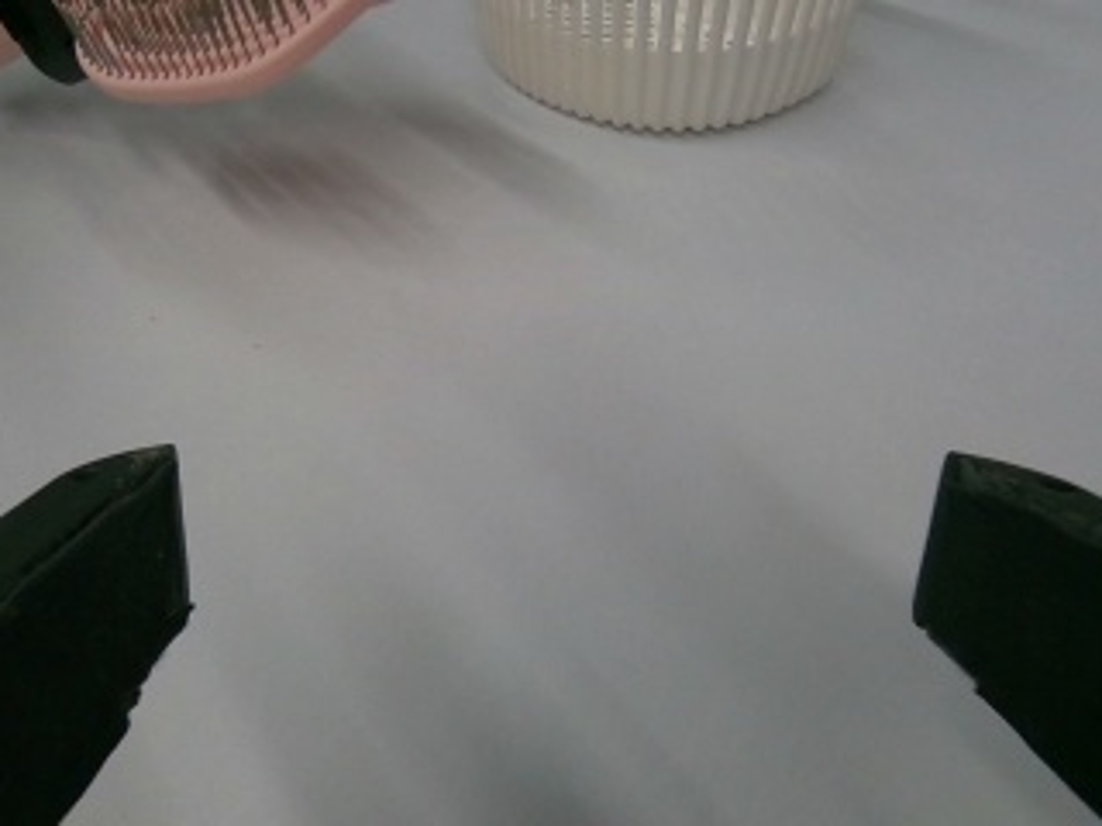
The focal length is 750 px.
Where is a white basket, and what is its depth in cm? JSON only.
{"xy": [645, 63], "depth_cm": 24.7}
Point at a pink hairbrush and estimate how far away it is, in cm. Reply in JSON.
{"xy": [156, 49], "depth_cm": 21.4}
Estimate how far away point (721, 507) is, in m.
0.17
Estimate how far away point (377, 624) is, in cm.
16.0
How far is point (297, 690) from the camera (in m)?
0.15
